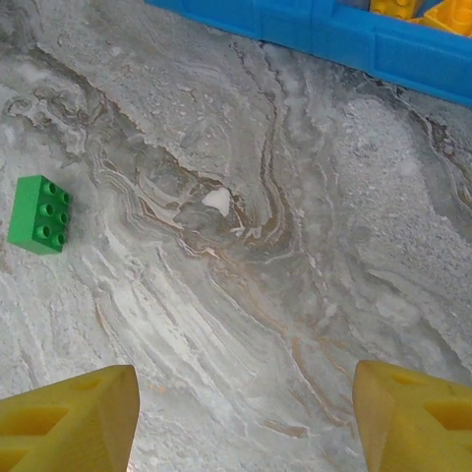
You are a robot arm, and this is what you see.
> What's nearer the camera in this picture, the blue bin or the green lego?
The blue bin.
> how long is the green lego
2.0 in.
